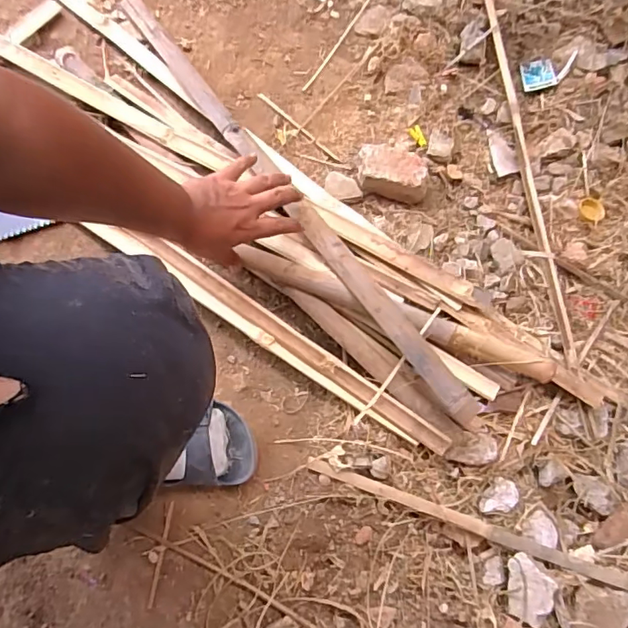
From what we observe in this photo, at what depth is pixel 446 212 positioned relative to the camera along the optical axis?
774 mm

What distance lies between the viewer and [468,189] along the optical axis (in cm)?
78.3

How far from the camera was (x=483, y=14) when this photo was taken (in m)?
0.876

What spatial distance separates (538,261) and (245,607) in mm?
613

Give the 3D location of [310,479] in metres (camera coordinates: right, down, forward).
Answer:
(-0.004, 0.218, 0.653)

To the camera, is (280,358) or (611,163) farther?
(611,163)

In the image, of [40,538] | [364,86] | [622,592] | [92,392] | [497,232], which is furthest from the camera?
[364,86]

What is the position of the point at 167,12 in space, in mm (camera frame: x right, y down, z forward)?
(-242, -497, 875)

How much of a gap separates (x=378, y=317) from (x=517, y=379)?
0.209 metres

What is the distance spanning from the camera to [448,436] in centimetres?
64.1

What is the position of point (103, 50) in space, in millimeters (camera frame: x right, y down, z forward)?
(-336, -419, 846)

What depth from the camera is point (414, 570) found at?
2.063 feet

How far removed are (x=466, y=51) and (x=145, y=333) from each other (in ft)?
2.661

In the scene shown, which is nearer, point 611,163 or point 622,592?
point 622,592

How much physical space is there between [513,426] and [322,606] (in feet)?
1.104

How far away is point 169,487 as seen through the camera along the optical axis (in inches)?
25.68

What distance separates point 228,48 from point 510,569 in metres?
0.870

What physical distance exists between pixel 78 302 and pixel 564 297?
0.674 m

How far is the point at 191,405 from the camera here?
0.995ft

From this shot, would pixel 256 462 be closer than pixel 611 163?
Yes

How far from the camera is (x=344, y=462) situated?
0.651m

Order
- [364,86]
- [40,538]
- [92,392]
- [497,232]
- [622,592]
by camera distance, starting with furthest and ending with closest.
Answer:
[364,86]
[497,232]
[622,592]
[40,538]
[92,392]

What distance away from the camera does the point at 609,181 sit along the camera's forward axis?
0.790 m
